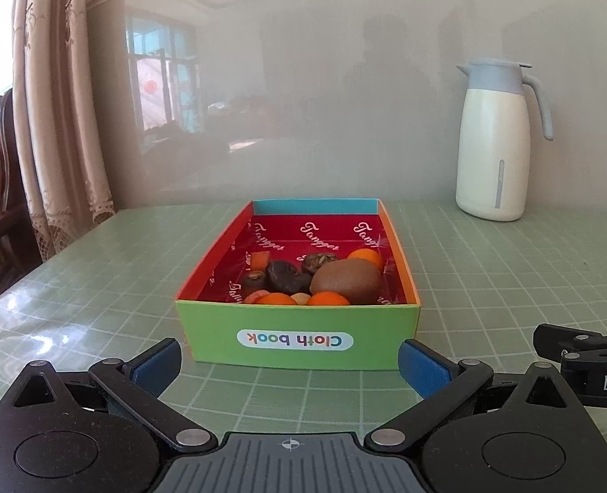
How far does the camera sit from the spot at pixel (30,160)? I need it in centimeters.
51.7 centimetres
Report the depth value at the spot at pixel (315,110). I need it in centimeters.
58.0 centimetres
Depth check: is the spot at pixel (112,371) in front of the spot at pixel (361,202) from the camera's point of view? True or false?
True
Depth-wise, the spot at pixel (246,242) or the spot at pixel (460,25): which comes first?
The spot at pixel (246,242)
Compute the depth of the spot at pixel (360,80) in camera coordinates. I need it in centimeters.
54.5 centimetres
